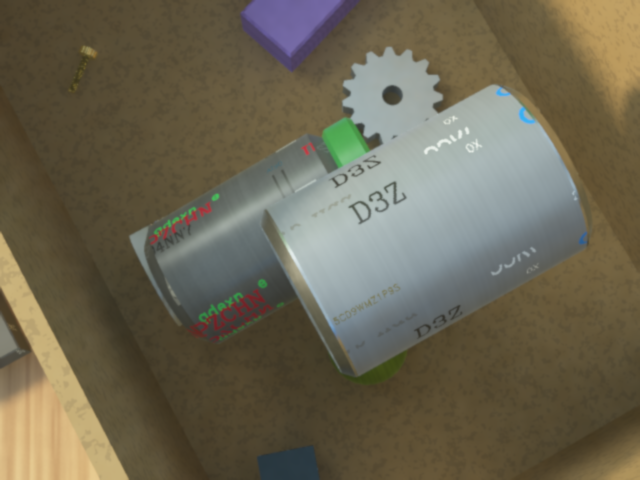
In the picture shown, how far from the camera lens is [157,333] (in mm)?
583

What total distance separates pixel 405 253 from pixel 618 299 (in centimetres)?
22.1

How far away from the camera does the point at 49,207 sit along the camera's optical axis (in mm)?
529

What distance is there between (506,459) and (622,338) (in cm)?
8.6

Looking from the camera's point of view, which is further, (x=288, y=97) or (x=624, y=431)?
(x=288, y=97)

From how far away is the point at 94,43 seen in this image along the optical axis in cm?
60.9

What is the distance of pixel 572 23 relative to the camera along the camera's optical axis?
50.1cm

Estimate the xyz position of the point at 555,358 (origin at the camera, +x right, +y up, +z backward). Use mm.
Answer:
(121, -61, -581)

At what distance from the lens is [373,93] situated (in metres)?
0.592

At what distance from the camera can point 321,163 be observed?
476 millimetres

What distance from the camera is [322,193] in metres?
0.421

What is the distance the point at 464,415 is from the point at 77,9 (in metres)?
0.298

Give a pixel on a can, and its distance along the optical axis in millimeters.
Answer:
[430, 227], 406 millimeters

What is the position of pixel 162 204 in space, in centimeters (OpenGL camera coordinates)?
(-8.2, 1.9, -59.4)

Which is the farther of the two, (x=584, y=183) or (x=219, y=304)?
(x=584, y=183)

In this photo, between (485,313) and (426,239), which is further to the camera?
(485,313)

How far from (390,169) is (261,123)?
0.645ft

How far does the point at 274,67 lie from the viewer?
0.607 meters
